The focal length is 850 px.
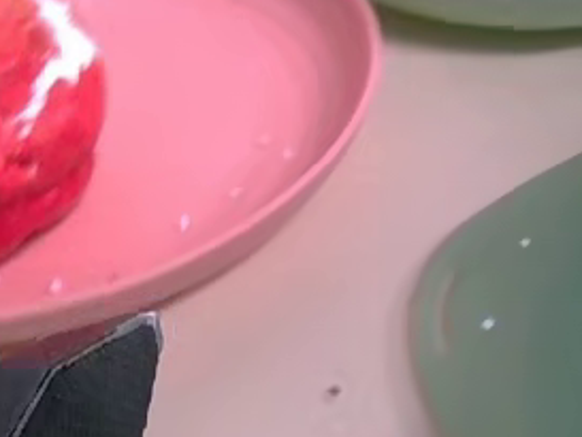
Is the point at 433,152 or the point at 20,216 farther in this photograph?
the point at 433,152

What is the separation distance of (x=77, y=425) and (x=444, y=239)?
0.473 feet

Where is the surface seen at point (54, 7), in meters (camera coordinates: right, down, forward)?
(-0.056, -0.050, 0.209)

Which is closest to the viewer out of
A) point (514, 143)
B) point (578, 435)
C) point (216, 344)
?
point (578, 435)

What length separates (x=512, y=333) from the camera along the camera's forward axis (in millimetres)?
183

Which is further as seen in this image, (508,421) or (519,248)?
(519,248)

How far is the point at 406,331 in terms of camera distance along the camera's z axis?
18.9 centimetres

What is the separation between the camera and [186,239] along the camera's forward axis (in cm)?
21.2

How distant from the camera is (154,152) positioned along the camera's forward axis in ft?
0.788

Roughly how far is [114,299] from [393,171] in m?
0.086

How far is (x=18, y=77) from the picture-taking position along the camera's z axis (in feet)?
0.622

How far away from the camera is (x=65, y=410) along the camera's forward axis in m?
0.076

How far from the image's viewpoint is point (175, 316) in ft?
0.657

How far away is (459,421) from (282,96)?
4.72 inches

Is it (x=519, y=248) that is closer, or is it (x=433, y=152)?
(x=519, y=248)

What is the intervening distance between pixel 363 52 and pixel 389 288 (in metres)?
0.075

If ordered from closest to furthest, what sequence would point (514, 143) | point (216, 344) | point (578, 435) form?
point (578, 435), point (216, 344), point (514, 143)

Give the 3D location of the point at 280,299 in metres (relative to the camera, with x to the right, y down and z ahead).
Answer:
(-0.002, 0.019, 0.200)

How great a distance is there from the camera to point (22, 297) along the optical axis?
0.659 feet

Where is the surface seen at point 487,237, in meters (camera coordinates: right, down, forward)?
(0.049, 0.005, 0.206)

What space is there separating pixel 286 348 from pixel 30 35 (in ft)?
0.293

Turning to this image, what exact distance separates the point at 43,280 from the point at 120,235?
2.2 cm

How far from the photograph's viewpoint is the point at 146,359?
0.314ft
